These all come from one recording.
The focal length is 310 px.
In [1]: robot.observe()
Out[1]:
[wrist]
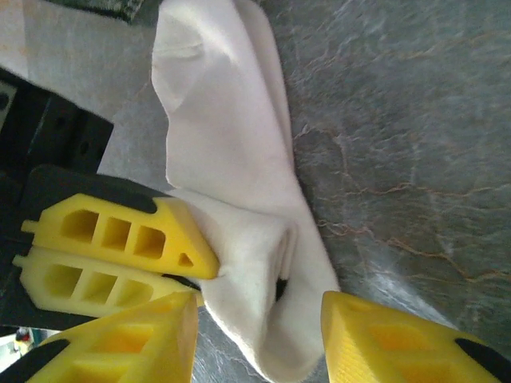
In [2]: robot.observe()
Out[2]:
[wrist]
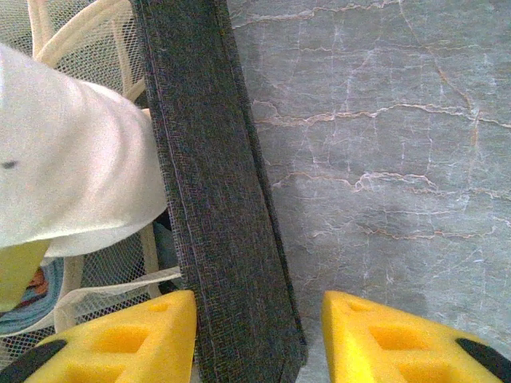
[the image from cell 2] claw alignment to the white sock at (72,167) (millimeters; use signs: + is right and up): [-54, +39]
